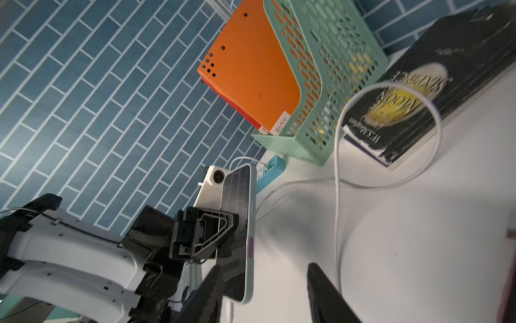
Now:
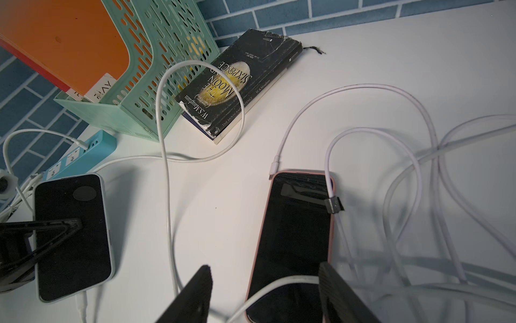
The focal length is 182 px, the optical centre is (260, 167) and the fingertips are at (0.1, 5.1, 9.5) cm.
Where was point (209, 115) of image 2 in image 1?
[382, 138]
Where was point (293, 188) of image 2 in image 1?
out of view
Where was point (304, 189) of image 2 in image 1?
out of view
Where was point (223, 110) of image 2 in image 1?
[403, 130]
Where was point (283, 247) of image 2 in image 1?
out of view
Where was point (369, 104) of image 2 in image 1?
out of view
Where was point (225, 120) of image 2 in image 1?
[407, 142]
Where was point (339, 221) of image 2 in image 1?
out of view
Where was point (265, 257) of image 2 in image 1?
out of view
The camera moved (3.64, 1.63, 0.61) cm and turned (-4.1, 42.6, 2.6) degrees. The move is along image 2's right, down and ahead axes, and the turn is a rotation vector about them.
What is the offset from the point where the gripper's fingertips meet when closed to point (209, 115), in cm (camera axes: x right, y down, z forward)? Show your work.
Match in image 1: (382, 138)
Lens distortion: small
With the camera's turn undone = (382, 138) rotated by (4.1, -42.6, -2.6) degrees = (231, 128)
Parallax in x = 231 - 209 = 22 px
Pixels from centre = 231 - 260 = -29 px
Depth = (focal length * move right - pixels from centre * move ahead) / parallax = (182 * 3.64 - (-29) * 0.61) / 22 = (662.48 - (-17.69)) / 22 = 680.17 / 22 = 30.9 cm
Right of the camera ≈ -8.7 cm
Down from the camera ≈ -8.1 cm
From the fingertips = (right, down, depth) - fingertips = (-8.7, -8.1, 30.9) - (0.1, 5.1, 9.5) = (-8.8, -13.2, 21.4) cm
Is that point where the fingertips would close? no
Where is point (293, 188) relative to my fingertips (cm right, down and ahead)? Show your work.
Match in image 1: out of view, so can't triangulate
Estimated depth ≈ 21.2 cm
Right of the camera ≈ 3.9 cm
Down from the camera ≈ 2.3 cm
From the fingertips = (right, down, depth) - fingertips = (3.9, 2.3, 21.2) - (0.1, 5.1, 9.5) = (3.8, -2.8, 11.7) cm
Is that point where the fingertips would close? no
